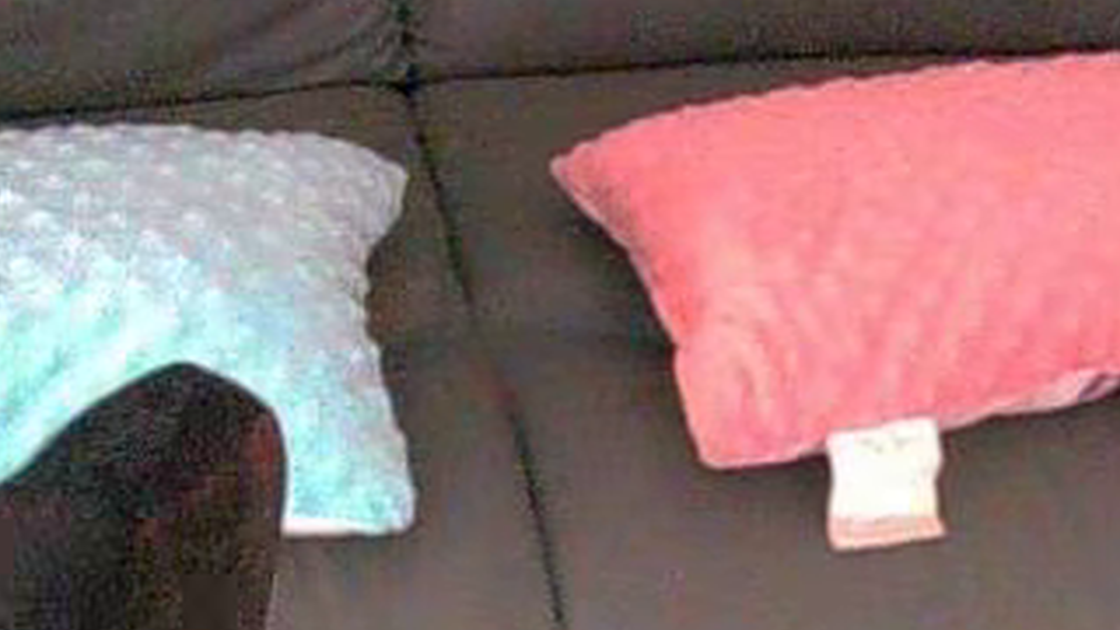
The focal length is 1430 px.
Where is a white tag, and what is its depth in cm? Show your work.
Location: (883, 463)
Edges: (881, 430), (886, 545)
Span in pixels = sqrt((886 - 881)^2 + (545 - 430)^2) = 115 px
True span: about 4.6 cm
Distance = focal length * true span / span in pixels = 1430 * 4.6 / 115 = 57.2 cm
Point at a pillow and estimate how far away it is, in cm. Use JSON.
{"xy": [960, 243], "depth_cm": 59.6}
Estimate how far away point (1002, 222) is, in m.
0.604
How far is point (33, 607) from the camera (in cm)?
6.8
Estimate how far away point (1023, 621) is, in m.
0.568
